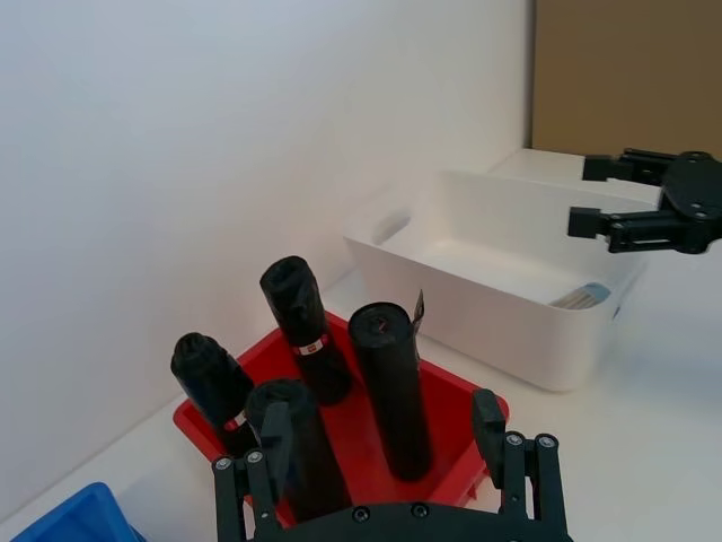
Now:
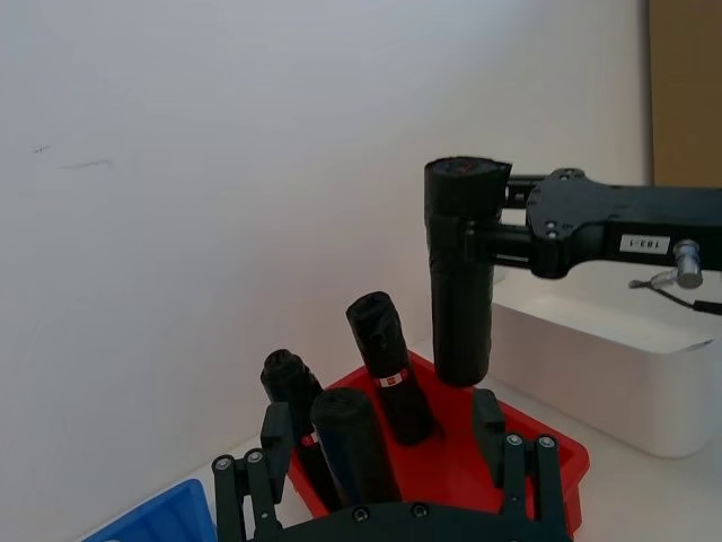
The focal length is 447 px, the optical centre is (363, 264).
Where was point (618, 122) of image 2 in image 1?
[505, 62]
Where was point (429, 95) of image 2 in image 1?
[329, 25]
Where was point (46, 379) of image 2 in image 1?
out of view
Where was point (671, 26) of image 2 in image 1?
out of view
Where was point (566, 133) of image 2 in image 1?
[461, 72]
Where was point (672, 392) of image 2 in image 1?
[572, 340]
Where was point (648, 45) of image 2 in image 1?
out of view
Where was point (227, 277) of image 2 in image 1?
[106, 244]
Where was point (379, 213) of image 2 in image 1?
[279, 161]
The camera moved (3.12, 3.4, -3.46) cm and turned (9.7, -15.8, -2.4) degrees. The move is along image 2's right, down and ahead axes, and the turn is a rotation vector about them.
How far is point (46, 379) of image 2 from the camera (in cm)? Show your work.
Same point in image 1: out of view, so can't triangulate
Depth ≈ 41.8 cm
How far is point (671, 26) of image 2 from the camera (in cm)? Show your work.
Same point in image 1: out of view, so can't triangulate
Depth ≈ 70.8 cm
